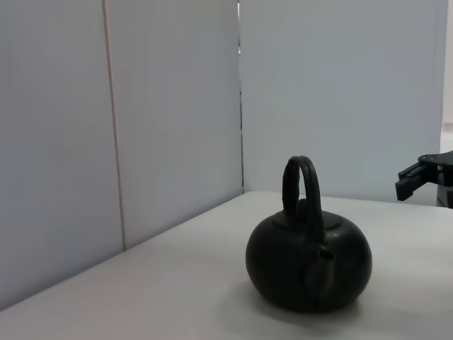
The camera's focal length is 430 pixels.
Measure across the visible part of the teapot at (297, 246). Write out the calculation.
Actual span ≈ 11.7 cm
Endpoints: (251, 279), (341, 216)
Apparent span = sqrt((341 - 251)^2 + (279 - 216)^2) = 110 px
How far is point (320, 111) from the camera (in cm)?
87.8
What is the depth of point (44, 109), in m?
0.520
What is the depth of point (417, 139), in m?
0.808
